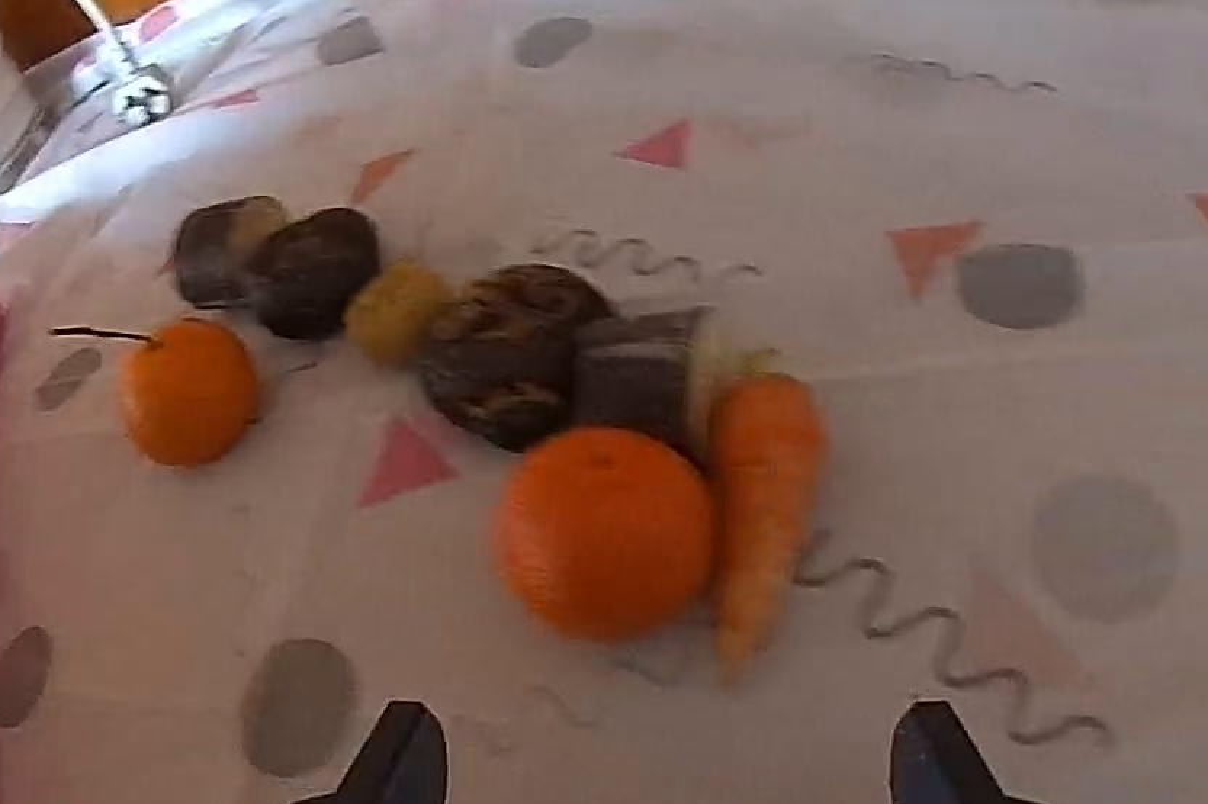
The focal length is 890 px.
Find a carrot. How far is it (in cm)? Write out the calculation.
Pixel: (770, 443)
Edges: (768, 373), (768, 634)
Size in pixels = 634 - 373 = 261 px
Actual size ≈ 5.0 cm
Depth = focal length · actual size / size in pixels = 890 · 5.0 / 261 = 17.0 cm
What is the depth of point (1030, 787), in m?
0.13
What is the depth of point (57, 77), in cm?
45.6
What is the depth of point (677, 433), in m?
0.17
